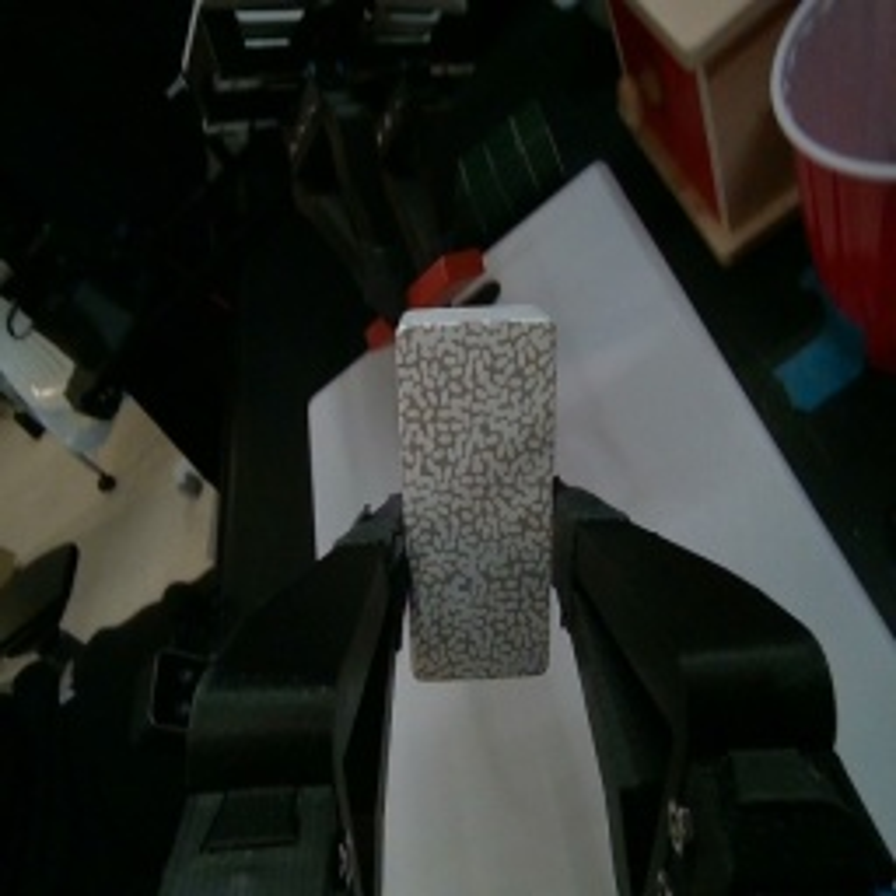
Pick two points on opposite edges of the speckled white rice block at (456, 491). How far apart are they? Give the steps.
True size: about 3.4 cm
Edges: (404, 491), (551, 491)
Size in pixels = 551 - 404 = 147 px
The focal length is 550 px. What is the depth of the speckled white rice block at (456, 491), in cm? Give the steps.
Distance from the camera = focal length * true size / size in pixels = 550 * 3.4 / 147 = 12.7 cm
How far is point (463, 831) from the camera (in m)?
0.257
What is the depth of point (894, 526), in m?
0.211
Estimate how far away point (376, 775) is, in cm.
10.6
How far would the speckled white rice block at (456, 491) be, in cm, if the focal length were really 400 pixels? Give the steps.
Distance from the camera = focal length * true size / size in pixels = 400 * 3.4 / 147 = 9.3 cm
